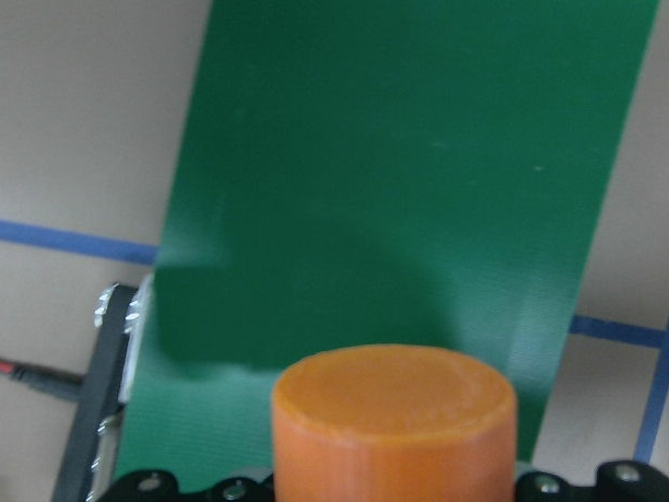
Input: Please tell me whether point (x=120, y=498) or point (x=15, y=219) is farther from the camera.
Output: Point (x=15, y=219).
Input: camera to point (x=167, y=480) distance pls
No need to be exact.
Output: 11 cm.
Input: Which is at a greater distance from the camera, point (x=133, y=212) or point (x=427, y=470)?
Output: Point (x=133, y=212).
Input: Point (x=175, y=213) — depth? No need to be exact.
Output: 18 cm.
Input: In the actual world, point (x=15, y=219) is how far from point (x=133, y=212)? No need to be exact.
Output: 6 cm.
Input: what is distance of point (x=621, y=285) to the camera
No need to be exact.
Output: 26 cm.
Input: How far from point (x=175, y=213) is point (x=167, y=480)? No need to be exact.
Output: 9 cm.
